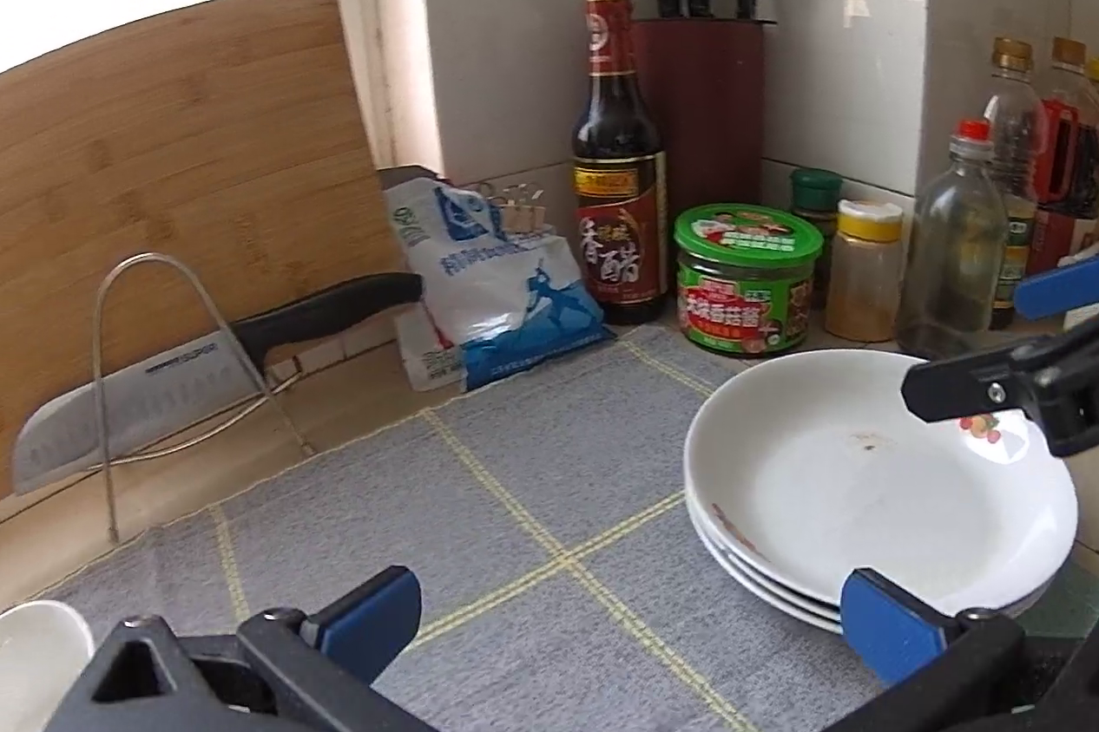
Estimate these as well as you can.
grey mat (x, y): <501, 532>
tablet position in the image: not found
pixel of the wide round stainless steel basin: not in this picture
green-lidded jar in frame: Y
